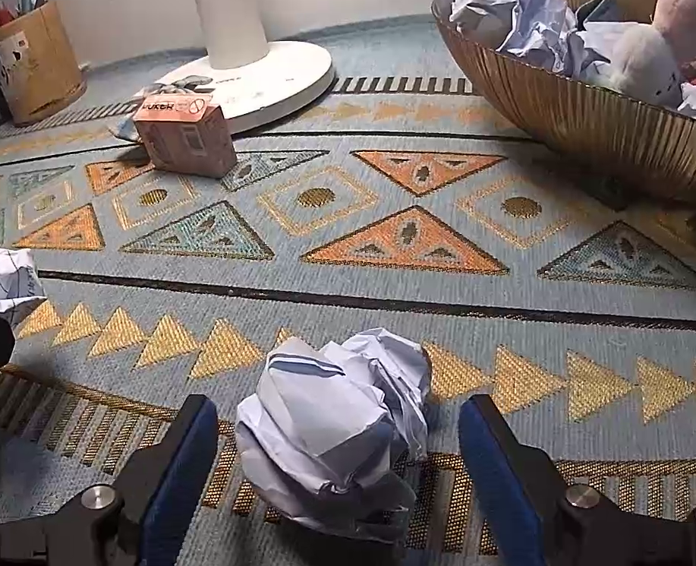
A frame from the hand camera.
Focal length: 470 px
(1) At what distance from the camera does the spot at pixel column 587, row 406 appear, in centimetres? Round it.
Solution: Approximately 14 cm
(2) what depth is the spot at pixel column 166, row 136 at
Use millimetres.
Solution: Approximately 244 mm
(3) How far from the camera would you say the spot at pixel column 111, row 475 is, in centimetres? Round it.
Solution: Approximately 14 cm
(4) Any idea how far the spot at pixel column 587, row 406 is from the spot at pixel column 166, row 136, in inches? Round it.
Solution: Approximately 10 in
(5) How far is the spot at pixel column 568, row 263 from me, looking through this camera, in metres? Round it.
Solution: Approximately 0.18 m
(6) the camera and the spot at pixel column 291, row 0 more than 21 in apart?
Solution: No
